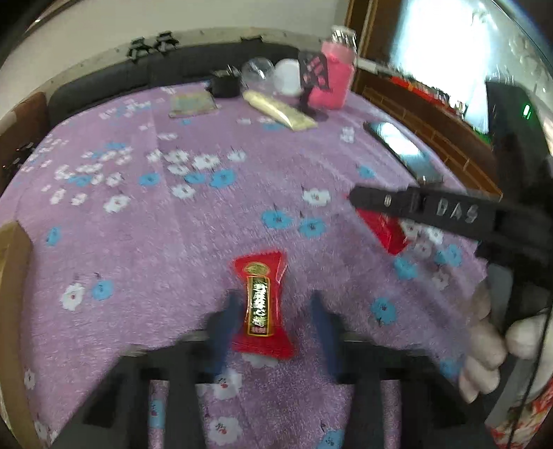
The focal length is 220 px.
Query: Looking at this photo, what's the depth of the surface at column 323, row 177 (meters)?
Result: 0.219 meters, roughly.
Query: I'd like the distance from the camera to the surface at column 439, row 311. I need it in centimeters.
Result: Close to 13.1 centimeters.
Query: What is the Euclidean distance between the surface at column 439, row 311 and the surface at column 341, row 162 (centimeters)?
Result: Close to 19.2 centimeters.
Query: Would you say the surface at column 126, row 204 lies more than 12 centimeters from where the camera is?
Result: yes
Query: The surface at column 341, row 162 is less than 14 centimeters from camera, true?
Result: no
